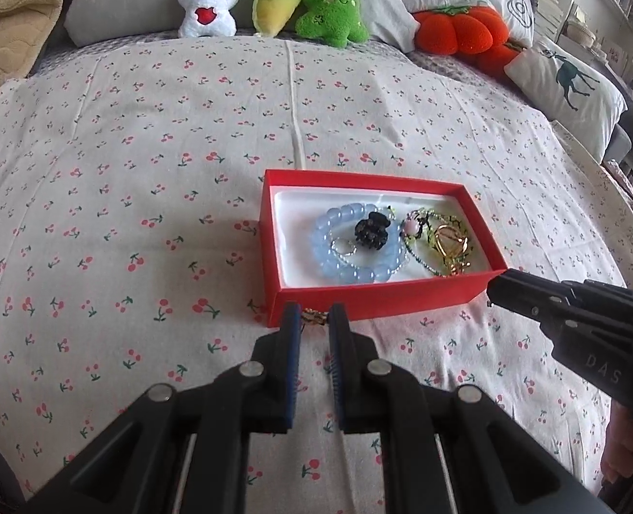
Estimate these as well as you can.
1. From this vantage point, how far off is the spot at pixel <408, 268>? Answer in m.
0.201
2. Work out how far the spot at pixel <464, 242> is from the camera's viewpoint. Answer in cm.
20.4
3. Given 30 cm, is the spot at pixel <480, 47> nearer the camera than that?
no
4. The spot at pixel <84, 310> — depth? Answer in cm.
15.9
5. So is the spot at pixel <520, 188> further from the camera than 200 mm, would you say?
yes
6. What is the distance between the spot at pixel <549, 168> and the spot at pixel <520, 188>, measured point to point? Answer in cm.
16.4
